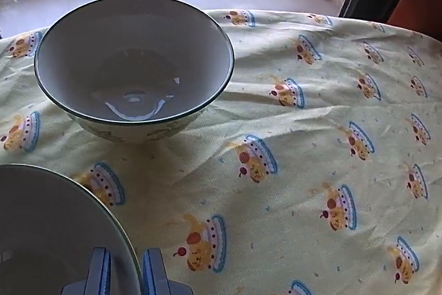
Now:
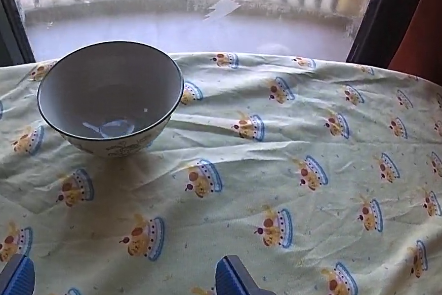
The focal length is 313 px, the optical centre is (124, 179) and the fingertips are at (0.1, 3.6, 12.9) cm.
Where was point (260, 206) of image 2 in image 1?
[320, 185]
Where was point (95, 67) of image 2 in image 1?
[105, 29]
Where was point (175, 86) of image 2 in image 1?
[220, 47]
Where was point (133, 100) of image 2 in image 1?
[160, 67]
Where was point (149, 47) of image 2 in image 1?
[172, 1]
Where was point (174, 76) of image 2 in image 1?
[215, 35]
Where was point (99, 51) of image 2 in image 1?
[108, 8]
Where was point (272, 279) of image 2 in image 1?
[346, 267]
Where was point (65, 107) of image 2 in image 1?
[76, 83]
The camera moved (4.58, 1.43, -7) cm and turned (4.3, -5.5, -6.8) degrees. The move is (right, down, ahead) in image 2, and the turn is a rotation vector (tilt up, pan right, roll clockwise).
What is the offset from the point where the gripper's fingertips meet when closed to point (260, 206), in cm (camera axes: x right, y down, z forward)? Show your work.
Match in image 1: (320, 185)
Lens distortion: too large to triangulate
Estimated depth: about 25.9 cm
Right of the camera: about 12.2 cm
Down from the camera: about 2.4 cm
From the fingertips = (right, down, depth) - fingertips = (12.2, 2.4, 25.9) - (0.1, 3.6, 12.9) = (12.1, -1.2, 13.0) cm
Between the fingers? no
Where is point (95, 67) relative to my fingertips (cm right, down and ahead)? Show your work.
Match in image 1: (105, 29)
Lens distortion: significant, but it mostly cancels in the depth
With the camera's turn undone = (105, 29) rotated by (-4.3, 5.5, 6.8) degrees = (151, 57)
Disparity in x = 151 - 95 = 56 px
Pixels from centre = 151 - 124 = 27 px
Depth = (focal length * move right - pixels from centre * move ahead) / disparity = (313 * 4.58 - 27 * (-7)) / 56 = (1433.54 - (-189)) / 56 = 1622.54 / 56 = 29.0 cm
Right of the camera: about -2.8 cm
Down from the camera: about -10.9 cm
From the fingertips = (right, down, depth) - fingertips = (-2.8, -10.9, 29.0) - (0.1, 3.6, 12.9) = (-2.9, -14.5, 16.1) cm
Between the fingers? no
